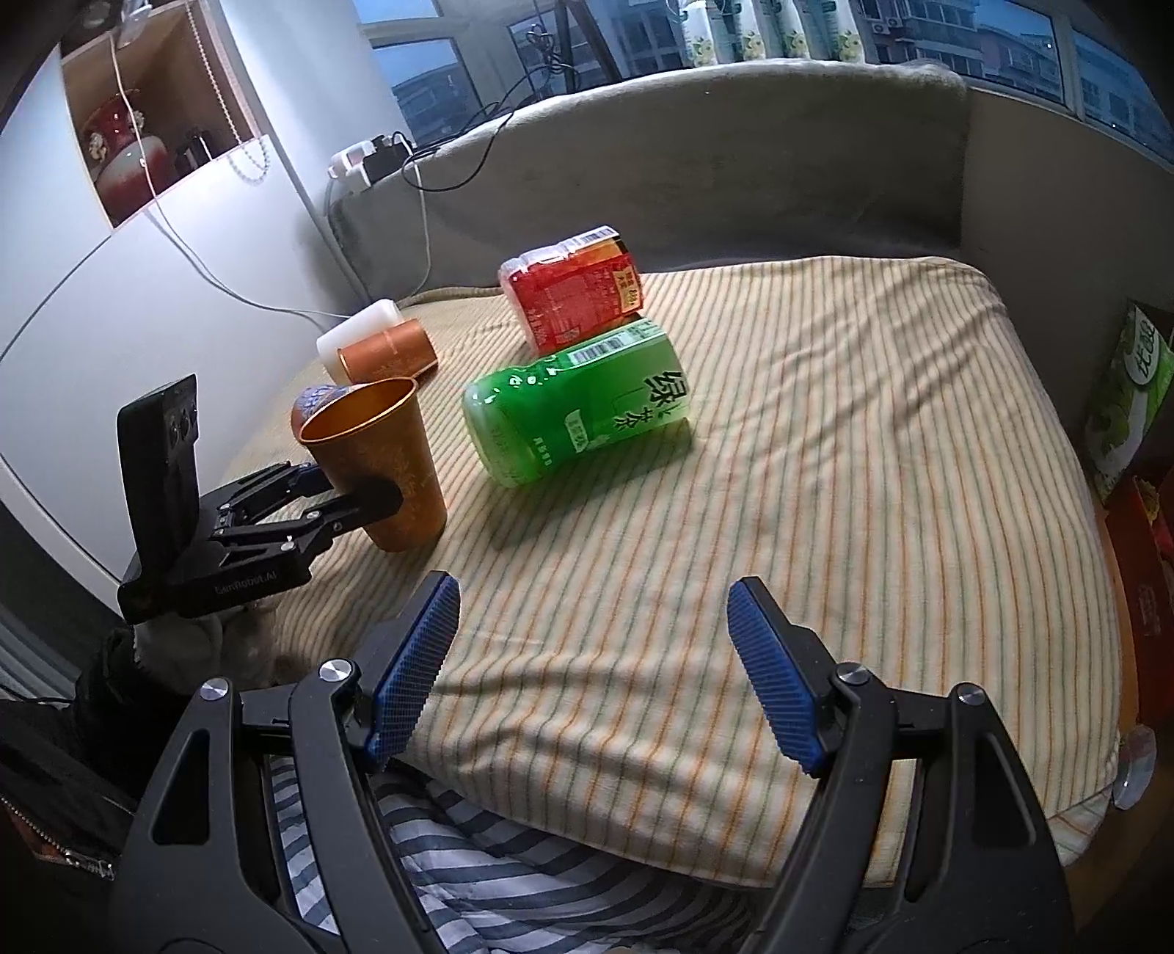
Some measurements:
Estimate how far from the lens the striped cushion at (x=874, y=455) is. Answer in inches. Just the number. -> 7.9
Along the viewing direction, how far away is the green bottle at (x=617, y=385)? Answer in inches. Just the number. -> 9.1
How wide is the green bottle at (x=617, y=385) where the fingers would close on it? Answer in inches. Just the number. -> 2.2
